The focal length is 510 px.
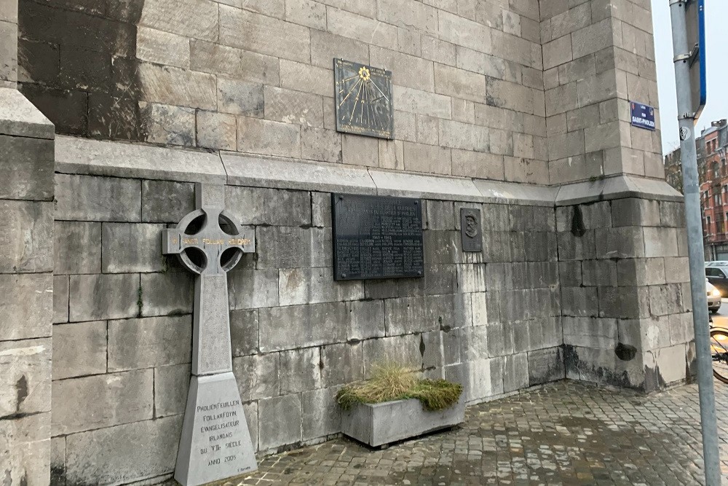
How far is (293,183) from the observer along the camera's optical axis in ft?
18.9

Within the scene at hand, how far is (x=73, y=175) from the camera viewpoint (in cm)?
452

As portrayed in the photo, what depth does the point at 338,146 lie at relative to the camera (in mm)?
6465

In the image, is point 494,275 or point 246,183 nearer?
point 246,183

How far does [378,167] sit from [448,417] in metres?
3.24

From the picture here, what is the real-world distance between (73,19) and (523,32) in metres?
6.96

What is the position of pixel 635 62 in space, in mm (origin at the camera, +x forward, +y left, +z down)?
(8422, -4481, -2983)

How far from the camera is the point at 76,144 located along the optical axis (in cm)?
469

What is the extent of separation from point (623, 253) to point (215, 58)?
251 inches

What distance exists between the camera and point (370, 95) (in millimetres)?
6781

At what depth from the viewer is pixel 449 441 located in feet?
18.5

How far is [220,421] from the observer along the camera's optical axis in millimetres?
4832

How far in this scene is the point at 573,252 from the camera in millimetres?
8414

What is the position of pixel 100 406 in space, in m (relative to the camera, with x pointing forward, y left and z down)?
(4.50, 2.33, 1.44)

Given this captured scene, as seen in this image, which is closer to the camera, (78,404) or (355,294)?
(78,404)

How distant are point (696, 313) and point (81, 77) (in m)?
5.57

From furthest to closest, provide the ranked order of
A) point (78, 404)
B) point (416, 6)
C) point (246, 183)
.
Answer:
point (416, 6) > point (246, 183) > point (78, 404)

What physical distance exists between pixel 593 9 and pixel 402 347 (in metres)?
6.37

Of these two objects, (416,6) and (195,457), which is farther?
(416,6)

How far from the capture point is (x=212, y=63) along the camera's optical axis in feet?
18.3

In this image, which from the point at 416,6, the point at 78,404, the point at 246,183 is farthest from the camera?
the point at 416,6

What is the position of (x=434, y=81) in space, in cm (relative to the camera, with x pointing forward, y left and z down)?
(751, -103, -238)

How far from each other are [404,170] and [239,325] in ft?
10.4
